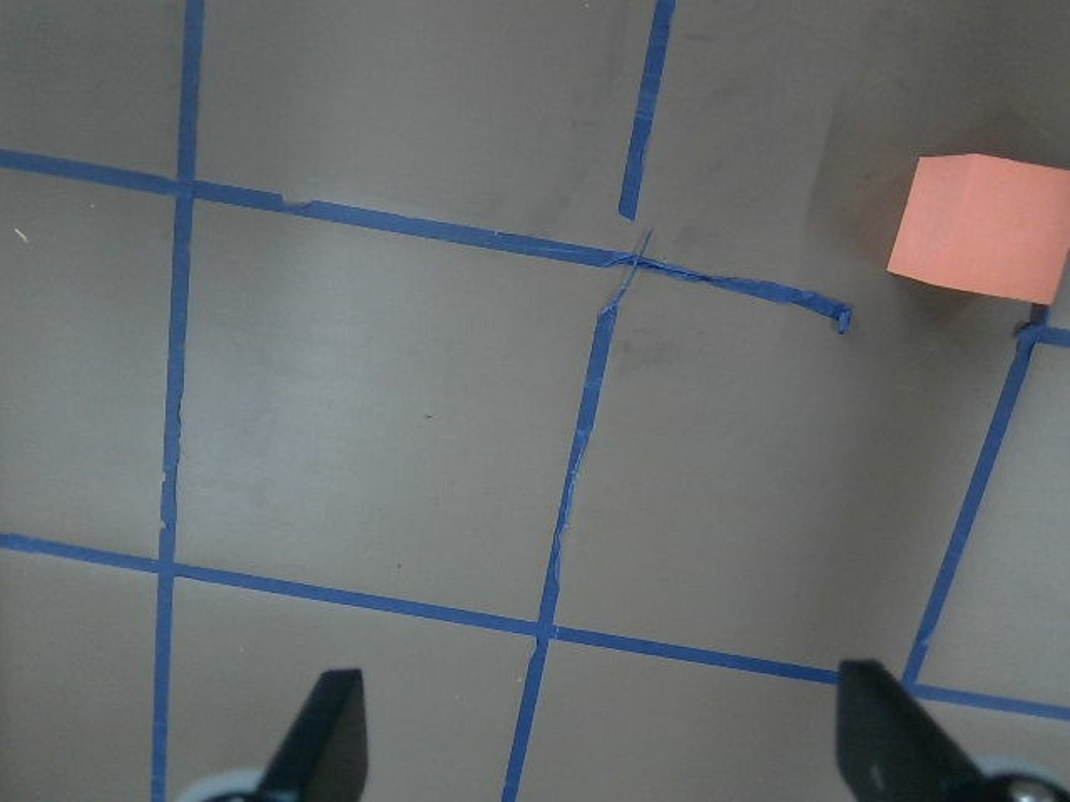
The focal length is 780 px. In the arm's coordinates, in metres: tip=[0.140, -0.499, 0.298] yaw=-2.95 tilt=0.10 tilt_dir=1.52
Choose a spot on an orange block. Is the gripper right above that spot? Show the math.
Orange block: at (987, 218)
Where the gripper would land: (574, 398)
Offset right in the picture ≈ 0.194 m
Offset up in the picture ≈ 0.096 m
Picture right, in the arm's axes = (cos(yaw), sin(yaw)) = (cos(-2.95), sin(-2.95)) = (-0.982, -0.190)
Picture up, in the arm's axes = (-sin(yaw), cos(yaw)) = (0.190, -0.982)
Move = offset right × picture right + offset up × picture up = 0.194 × (-0.982, -0.190) + 0.096 × (0.190, -0.982) = (-0.172, -0.131) m
Goal = tip + move = (0.140, -0.499) + (-0.172, -0.131) = (-0.032, -0.630) m
Length of the move = √((-0.172)² + (-0.131)²) = 0.216 m
Lined up (within 0.02 m)? 0.216 ≥ 0.02, so no
